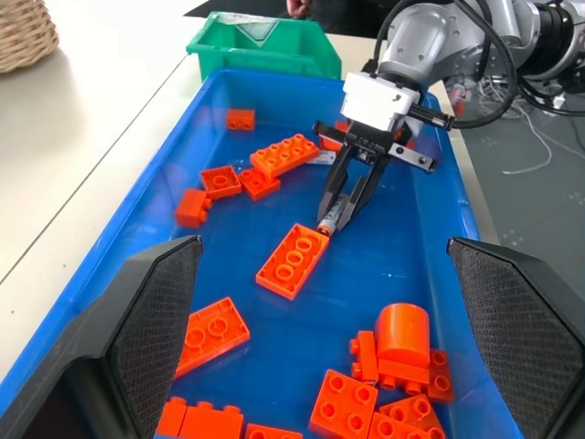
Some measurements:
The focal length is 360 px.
In this picture, how far from the camera is the point at (x=462, y=164)? Use cm. Answer in a sentence.
From the lens, the point at (x=462, y=164) is about 37.7 cm away.
How far is the point at (x=164, y=373) from me, looking through this camera? Use cm. Answer in a sentence.
The point at (x=164, y=373) is at a depth of 7.5 cm.
Which of the point at (x=200, y=91) and the point at (x=509, y=401) is the camera farther from? Answer in a sentence.
Of the point at (x=200, y=91) and the point at (x=509, y=401), the camera is farther from the point at (x=200, y=91).
Given 15 cm, is the point at (x=556, y=425) nearer the camera than that? (Y/N)
Y
